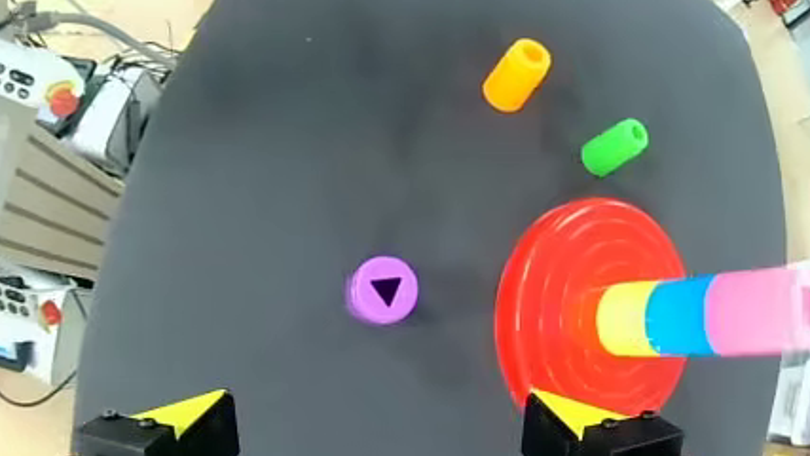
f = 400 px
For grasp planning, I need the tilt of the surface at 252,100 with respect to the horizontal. 0 deg
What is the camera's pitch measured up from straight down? 16 deg
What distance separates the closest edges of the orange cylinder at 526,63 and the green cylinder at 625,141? 2.3 inches
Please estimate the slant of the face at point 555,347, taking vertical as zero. 88 deg
